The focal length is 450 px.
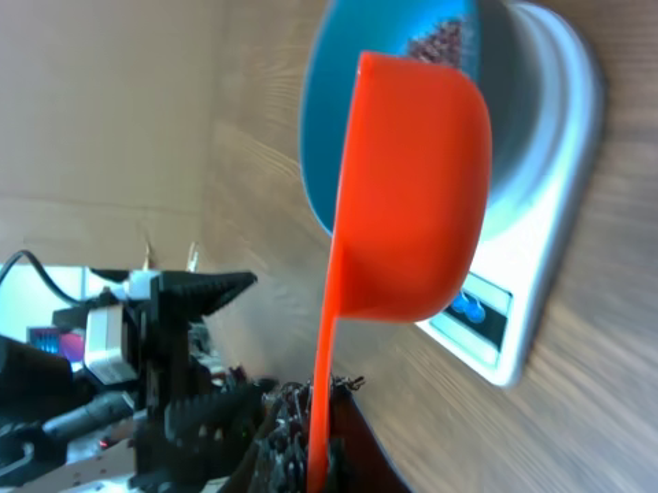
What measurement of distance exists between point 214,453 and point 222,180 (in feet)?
2.194

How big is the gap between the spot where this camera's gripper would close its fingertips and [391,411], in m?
0.314

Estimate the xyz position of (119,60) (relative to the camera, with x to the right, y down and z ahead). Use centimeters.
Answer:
(-41.2, -36.6, 86.8)

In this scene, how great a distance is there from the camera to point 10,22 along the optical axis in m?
0.777

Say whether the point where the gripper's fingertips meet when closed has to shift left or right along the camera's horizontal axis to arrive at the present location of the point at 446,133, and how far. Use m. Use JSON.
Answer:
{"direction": "right", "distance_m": 0.026}

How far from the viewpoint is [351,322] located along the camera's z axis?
1.471 ft

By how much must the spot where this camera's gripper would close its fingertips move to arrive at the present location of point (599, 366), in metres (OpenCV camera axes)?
(0.143, 0.028, 0.137)

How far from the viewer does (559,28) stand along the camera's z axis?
0.232 m

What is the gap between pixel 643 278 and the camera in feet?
0.708

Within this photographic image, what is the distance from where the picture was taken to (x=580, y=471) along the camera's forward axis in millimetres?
238

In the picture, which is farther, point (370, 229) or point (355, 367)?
point (355, 367)

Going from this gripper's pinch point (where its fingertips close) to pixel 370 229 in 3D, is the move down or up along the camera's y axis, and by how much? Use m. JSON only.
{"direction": "up", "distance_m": 0.038}

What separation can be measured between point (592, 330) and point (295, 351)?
1.256ft

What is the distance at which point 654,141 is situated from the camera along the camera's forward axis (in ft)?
0.703

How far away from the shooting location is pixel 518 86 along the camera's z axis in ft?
0.672

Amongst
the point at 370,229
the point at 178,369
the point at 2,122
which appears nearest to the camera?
the point at 370,229

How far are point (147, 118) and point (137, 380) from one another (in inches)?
29.15

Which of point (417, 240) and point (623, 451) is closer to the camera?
point (417, 240)

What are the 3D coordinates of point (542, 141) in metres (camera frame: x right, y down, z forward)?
(0.107, -0.053, 0.223)

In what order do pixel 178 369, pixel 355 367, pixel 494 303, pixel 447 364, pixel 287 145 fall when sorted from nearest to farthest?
pixel 494 303 < pixel 447 364 < pixel 178 369 < pixel 355 367 < pixel 287 145

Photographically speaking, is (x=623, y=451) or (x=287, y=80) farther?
(x=287, y=80)

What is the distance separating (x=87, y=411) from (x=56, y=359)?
4.8cm

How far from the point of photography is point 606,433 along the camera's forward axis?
0.227 meters

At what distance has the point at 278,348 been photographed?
611 mm

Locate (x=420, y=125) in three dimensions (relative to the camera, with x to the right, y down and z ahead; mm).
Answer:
(19, -26, 95)

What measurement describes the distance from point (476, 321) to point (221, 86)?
2.773 ft

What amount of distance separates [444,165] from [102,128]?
978 mm
